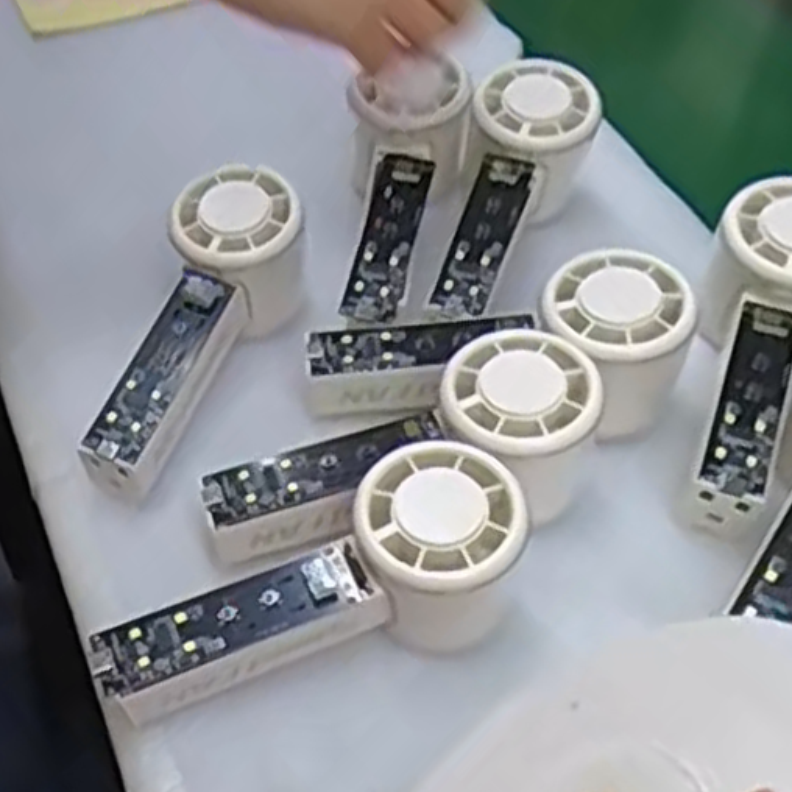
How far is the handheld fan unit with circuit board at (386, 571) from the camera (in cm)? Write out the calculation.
Edges: (134, 726), (522, 490)
Real span ~ 16.2 cm
Span in the image = sqrt((522 - 134)**2 + (726 - 490)**2) = 454 px
Focal length ~ 1060 px
Distance = focal length * real span / span in the image = 1060 * 16.2 / 454 = 37.8 cm
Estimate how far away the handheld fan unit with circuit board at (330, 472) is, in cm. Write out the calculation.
Edges: (202, 478), (597, 425)
Real span ~ 14.9 cm
Span in the image = sqrt((597 - 202)**2 + (478 - 425)**2) = 399 px
Distance = focal length * real span / span in the image = 1060 * 14.9 / 399 = 39.6 cm
